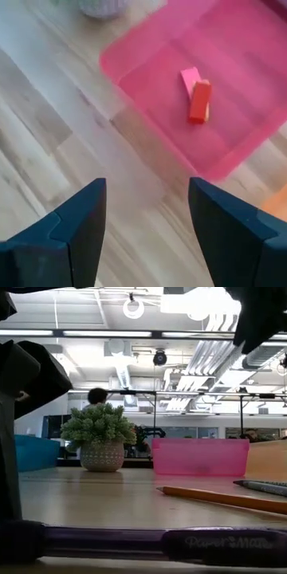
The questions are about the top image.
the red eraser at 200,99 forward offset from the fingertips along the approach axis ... 21.6 centimetres
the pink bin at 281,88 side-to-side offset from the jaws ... Right 18.9 centimetres
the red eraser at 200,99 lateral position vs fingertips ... Right 7.8 centimetres
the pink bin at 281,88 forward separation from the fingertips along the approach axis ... 24.2 centimetres
